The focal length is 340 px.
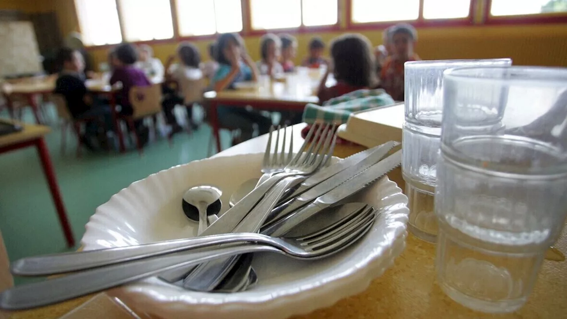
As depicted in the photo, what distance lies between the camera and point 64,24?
7.30 m

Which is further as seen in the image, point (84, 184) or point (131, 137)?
point (131, 137)

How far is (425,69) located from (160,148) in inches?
125

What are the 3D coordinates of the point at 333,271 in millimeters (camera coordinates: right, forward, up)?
(36, 250, -82)

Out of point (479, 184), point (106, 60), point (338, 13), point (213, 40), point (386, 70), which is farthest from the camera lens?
point (106, 60)

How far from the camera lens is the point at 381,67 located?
3012 mm

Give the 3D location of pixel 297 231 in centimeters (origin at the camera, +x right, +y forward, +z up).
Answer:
(1, 33, -7)

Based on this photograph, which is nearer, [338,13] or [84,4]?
[338,13]

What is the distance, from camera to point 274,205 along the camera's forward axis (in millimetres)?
354

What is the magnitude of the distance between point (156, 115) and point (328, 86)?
2121mm

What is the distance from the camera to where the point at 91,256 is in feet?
0.75

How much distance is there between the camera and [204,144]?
3.28m

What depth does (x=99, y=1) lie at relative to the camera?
23.0 ft

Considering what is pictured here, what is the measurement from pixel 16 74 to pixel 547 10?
8862 millimetres

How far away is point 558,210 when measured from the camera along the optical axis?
0.78 feet

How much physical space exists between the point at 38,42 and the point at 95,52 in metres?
1.38

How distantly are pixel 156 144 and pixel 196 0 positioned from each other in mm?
3576

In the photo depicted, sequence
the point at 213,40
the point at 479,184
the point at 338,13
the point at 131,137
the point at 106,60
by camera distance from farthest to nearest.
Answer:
the point at 106,60
the point at 213,40
the point at 338,13
the point at 131,137
the point at 479,184

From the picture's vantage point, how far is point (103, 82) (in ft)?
11.8

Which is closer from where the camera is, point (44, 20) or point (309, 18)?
point (309, 18)

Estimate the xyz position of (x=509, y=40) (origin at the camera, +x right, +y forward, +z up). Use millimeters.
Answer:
(2216, 3373, 1161)

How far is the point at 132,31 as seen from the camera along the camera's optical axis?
6.75m

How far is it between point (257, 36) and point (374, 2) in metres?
1.85
